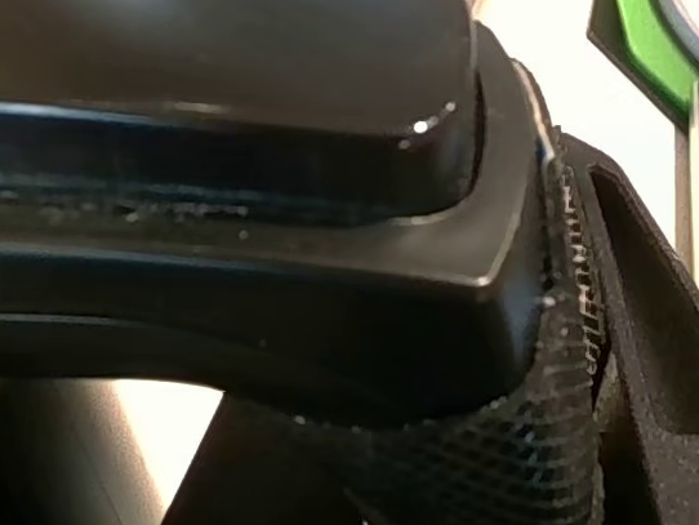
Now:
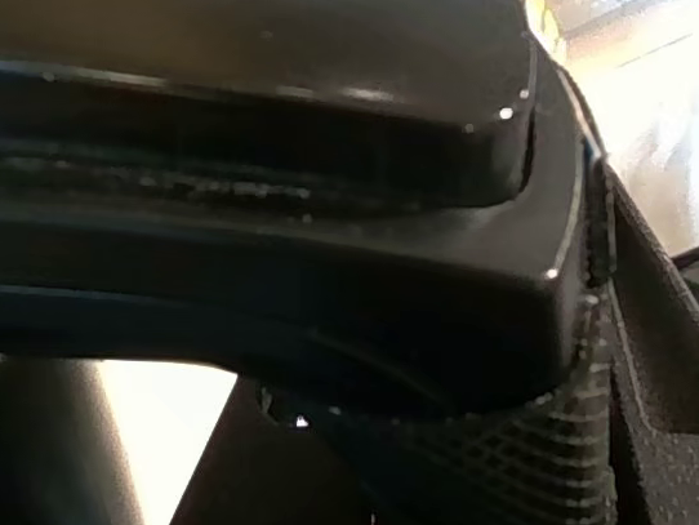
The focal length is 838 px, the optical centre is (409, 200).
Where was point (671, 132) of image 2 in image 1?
out of view
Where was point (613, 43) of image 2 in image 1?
out of view
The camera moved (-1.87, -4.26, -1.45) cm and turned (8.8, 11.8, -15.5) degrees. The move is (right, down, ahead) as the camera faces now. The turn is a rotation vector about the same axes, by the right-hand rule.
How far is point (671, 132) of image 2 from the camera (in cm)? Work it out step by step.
Match in image 1: out of view, so can't triangulate
Depth by eye ≈ 135.7 cm
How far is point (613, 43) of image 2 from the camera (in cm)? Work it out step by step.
Match in image 1: out of view, so can't triangulate
Depth by eye ≈ 149.4 cm
